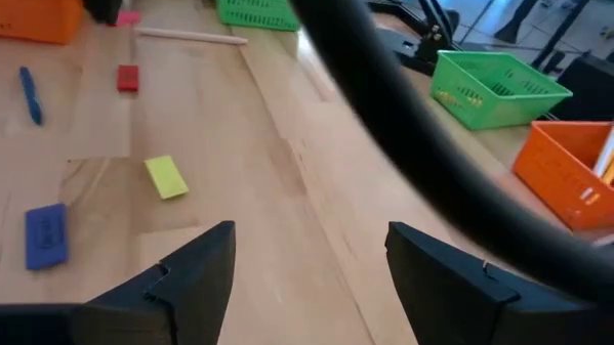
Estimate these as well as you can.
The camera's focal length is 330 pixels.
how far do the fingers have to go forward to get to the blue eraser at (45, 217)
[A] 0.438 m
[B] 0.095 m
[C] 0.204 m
[B] 0.095 m

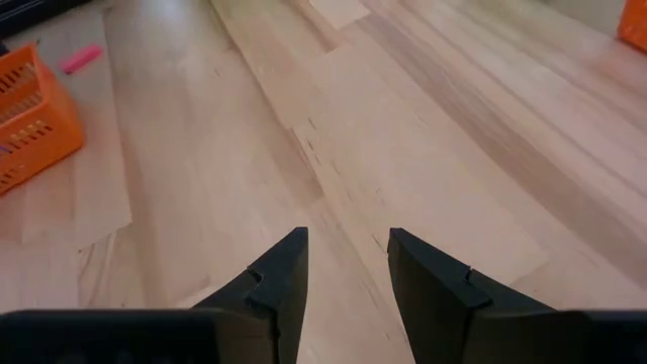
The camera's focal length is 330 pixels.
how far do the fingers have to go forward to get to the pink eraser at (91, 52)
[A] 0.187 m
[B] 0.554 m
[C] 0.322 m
[C] 0.322 m

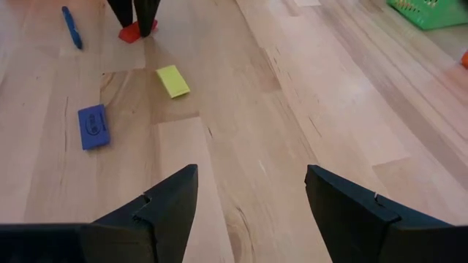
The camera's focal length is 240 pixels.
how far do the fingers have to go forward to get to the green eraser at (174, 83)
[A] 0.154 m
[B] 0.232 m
[A] 0.154 m

